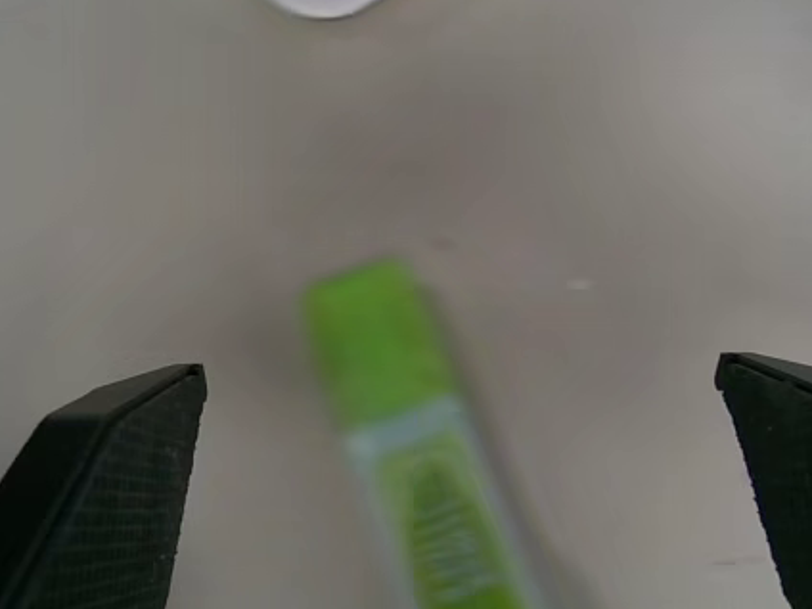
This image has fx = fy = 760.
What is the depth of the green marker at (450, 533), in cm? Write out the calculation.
Physical size: about 2.3 cm
Edges: (393, 556), (498, 515)
Size in the image = sqrt((498 - 393)^2 + (556 - 515)^2) = 113 px
Distance from the camera = focal length * physical size / size in the image = 760 * 2.3 / 113 = 15.5 cm
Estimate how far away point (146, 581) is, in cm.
7.9
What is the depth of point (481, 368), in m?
0.167
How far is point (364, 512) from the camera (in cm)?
15.4
